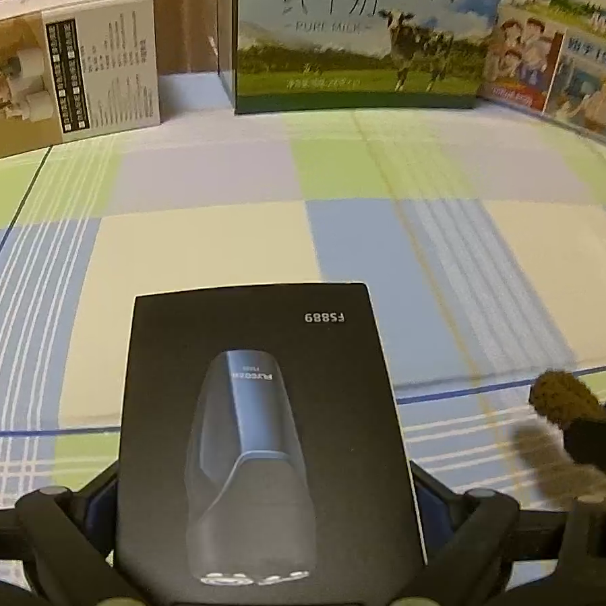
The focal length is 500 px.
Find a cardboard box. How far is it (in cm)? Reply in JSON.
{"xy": [51, 65], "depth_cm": 34.6}
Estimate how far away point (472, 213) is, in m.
0.35
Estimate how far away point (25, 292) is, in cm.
28.6
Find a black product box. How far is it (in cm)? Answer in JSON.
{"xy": [268, 485], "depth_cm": 12.2}
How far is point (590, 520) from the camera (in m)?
0.08
